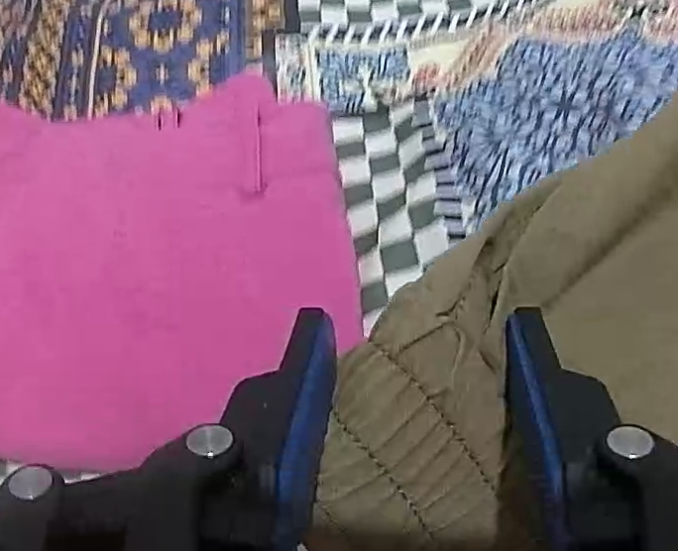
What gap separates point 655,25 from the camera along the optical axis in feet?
0.75

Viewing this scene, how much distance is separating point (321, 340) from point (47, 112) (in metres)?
0.26

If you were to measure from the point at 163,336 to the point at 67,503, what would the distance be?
13.0 cm

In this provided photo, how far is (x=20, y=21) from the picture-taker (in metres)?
0.33

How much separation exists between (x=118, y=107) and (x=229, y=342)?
159 millimetres

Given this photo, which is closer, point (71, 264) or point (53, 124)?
point (71, 264)

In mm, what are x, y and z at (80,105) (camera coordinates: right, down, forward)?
(-139, -84, 293)

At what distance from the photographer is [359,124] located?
297 millimetres

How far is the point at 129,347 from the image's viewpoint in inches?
7.87

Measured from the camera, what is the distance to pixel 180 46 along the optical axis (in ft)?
1.00

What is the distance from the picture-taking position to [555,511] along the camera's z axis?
0.235ft

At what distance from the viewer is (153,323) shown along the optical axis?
0.672 ft

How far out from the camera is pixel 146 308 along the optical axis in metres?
0.21

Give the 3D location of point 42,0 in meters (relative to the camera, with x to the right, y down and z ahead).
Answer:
(-0.197, -0.164, 0.329)

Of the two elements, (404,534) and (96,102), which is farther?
(96,102)

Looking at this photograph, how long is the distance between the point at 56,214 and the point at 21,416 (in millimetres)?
84

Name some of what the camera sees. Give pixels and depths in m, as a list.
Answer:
- folded pink garment (92, 289): 0.211 m
